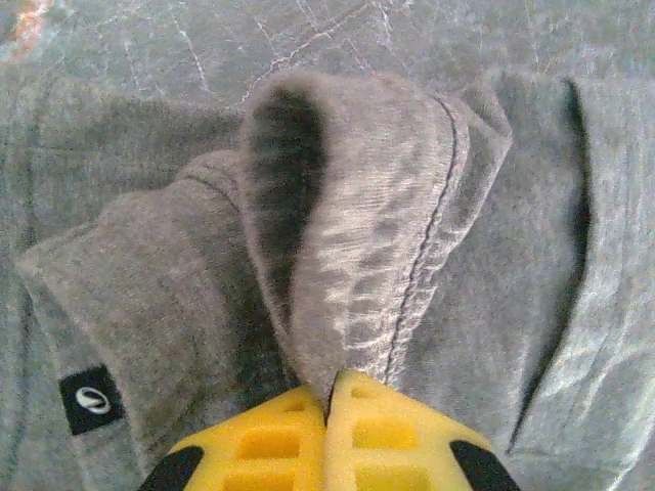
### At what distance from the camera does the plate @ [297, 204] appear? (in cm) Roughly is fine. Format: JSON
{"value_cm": null}

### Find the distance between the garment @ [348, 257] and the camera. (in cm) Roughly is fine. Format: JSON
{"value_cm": 9}

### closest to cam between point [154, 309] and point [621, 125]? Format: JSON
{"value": "point [154, 309]"}

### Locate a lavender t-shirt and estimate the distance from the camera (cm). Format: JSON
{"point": null, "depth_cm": null}

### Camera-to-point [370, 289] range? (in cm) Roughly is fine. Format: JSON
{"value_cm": 10}

